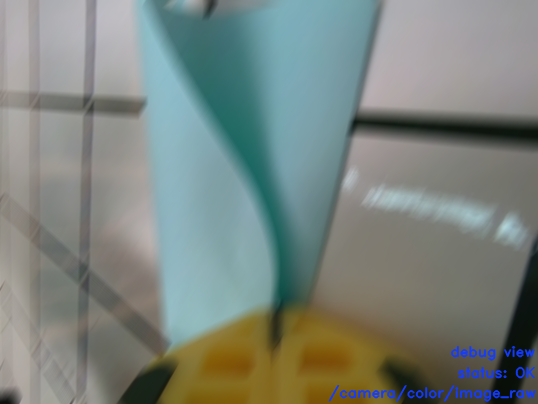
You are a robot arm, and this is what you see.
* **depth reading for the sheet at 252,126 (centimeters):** 9.3
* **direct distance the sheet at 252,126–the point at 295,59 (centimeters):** 2.1
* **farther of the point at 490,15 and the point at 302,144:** point at 302,144
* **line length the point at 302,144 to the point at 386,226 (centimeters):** 2.9
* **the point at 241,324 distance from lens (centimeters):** 8.0
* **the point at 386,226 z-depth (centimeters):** 7.5
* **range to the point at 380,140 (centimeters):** 7.5
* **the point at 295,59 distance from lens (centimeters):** 8.4
